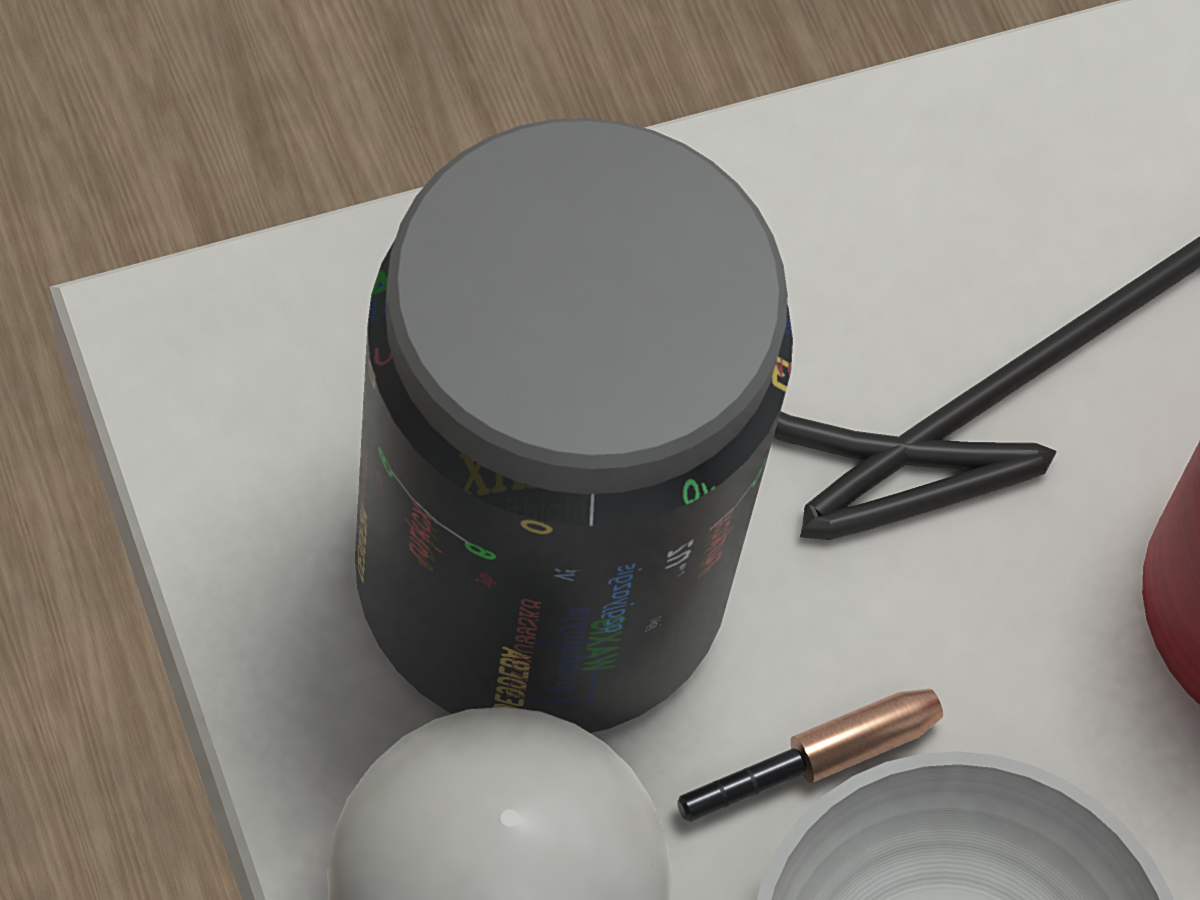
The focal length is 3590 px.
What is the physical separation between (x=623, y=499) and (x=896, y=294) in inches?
7.19

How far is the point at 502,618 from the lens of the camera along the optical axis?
2.437ft

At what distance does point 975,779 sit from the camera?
78.0 centimetres

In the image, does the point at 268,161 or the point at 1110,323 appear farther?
the point at 268,161

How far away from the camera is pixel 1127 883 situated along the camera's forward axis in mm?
775

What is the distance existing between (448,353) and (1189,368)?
240 millimetres

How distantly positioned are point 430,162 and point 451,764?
0.983 meters

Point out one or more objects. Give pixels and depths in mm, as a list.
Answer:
- plug [823, 750]: 795 mm

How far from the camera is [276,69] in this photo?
170.3 cm

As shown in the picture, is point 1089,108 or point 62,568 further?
point 62,568

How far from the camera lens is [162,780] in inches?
60.53

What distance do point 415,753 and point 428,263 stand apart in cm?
10.4

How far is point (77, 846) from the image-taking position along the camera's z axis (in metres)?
1.521

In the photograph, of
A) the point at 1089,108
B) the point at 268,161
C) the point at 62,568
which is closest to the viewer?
the point at 1089,108

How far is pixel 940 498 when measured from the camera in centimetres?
83.2

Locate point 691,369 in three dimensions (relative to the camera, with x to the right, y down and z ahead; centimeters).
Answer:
(1.8, -1.6, 69.3)

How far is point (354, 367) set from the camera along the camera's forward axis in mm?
841

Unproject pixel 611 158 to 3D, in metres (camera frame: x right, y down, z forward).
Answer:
(0.002, -0.058, 0.713)
